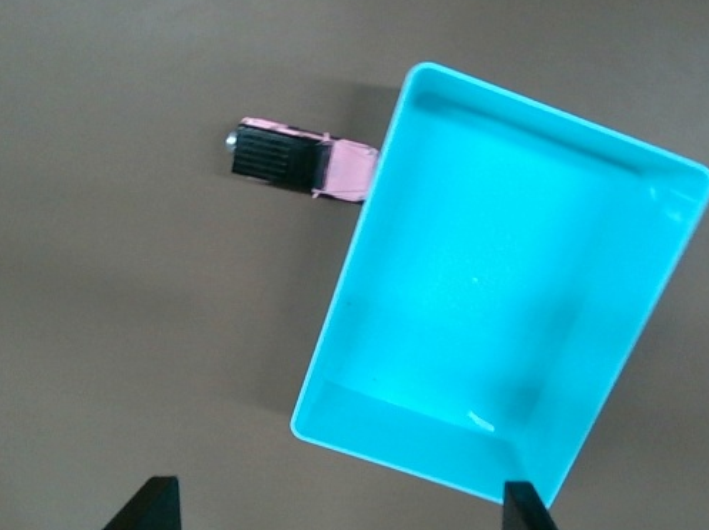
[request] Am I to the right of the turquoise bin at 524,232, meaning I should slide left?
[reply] no
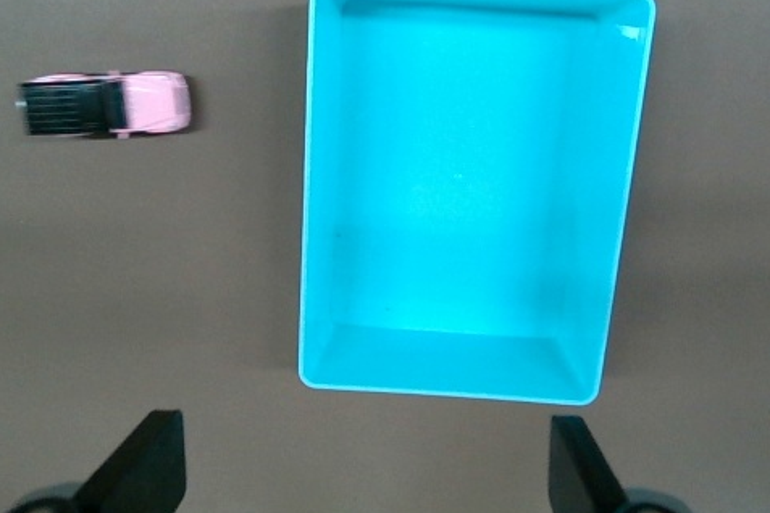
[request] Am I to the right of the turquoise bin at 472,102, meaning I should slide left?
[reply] no
